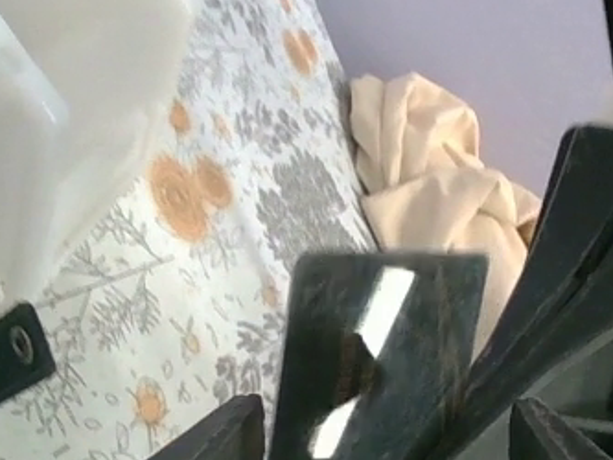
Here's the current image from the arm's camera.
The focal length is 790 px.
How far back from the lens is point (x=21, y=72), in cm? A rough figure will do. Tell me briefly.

That's 20 cm.

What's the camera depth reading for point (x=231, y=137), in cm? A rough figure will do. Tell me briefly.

Looks like 48 cm.

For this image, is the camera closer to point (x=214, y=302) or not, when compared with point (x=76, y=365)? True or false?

False.

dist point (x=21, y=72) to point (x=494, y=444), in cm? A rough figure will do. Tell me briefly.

Roughly 14 cm in a straight line.

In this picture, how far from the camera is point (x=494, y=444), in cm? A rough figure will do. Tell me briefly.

Looks like 16 cm.

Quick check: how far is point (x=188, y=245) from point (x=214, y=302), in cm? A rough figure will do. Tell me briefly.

Estimated: 3 cm.

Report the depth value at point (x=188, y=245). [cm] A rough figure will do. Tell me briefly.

The camera is 39 cm from point (x=188, y=245).

